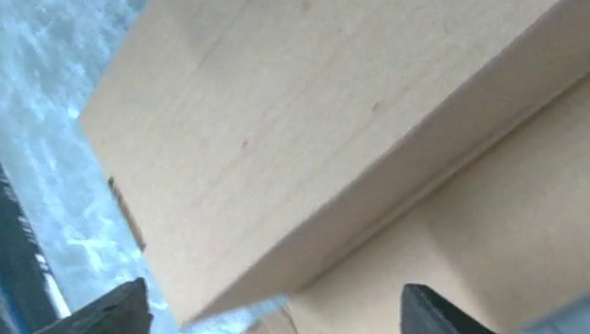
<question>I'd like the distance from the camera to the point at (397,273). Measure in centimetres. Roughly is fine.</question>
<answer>About 20 centimetres.</answer>
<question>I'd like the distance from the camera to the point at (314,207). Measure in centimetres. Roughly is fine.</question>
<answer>About 15 centimetres.</answer>
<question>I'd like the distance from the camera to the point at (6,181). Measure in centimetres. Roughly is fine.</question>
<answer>About 39 centimetres.</answer>
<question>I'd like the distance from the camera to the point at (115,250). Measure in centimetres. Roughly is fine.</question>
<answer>About 31 centimetres.</answer>
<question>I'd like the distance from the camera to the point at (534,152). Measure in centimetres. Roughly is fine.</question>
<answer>About 17 centimetres.</answer>
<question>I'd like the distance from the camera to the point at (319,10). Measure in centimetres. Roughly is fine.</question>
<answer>About 15 centimetres.</answer>
